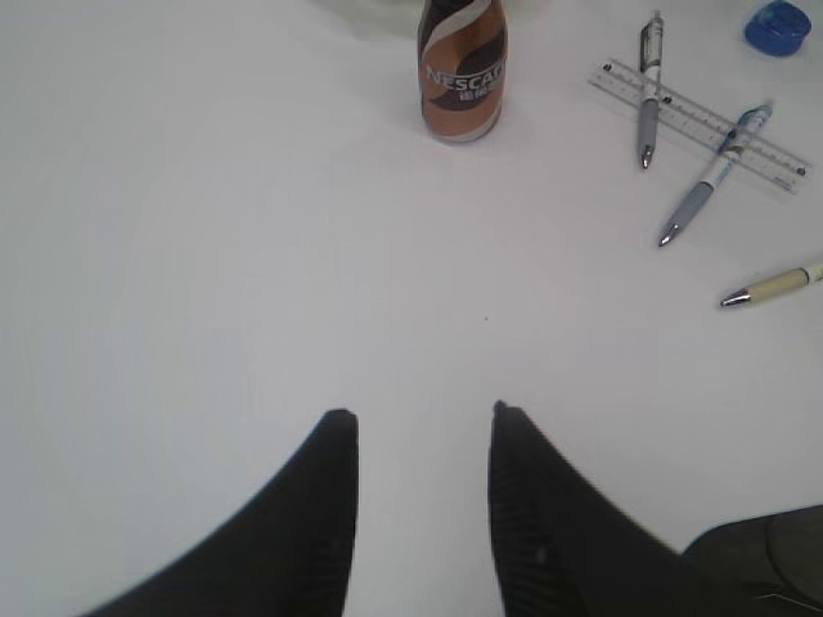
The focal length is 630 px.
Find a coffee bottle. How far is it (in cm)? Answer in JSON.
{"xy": [461, 72], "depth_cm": 39.5}
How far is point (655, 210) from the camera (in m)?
0.428
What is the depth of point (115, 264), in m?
0.433
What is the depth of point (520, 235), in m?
0.425
